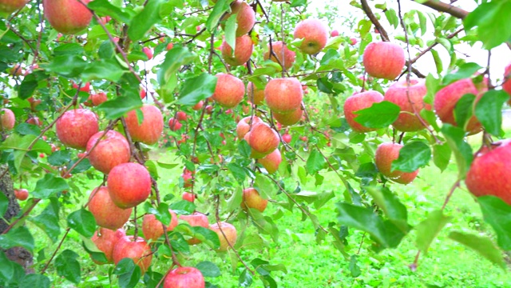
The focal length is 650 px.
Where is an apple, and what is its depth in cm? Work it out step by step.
Location: (453, 98)
Endpoints: (445, 122), (471, 79)
Size in pixels = sqrt((471 - 445)^2 + (122 - 79)^2) = 50 px
Real size: about 7.6 cm
Distance = focal length * real size / size in pixels = 650 * 7.6 / 50 = 98.8 cm
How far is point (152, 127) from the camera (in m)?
1.262
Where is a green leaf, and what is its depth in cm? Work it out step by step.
Location: (480, 246)
Endpoints: (453, 231), (505, 262)
Size in pixels = sqrt((505 - 453)^2 + (262 - 231)^2) = 61 px
Real size: about 7.7 cm
Distance = focal length * real size / size in pixels = 650 * 7.7 / 61 = 82.0 cm
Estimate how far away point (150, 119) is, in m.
1.258
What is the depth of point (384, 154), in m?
1.434
